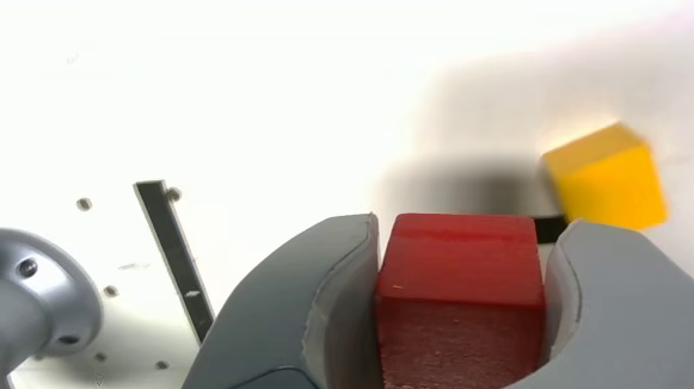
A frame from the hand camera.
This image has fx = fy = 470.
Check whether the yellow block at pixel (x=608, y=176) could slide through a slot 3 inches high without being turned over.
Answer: yes
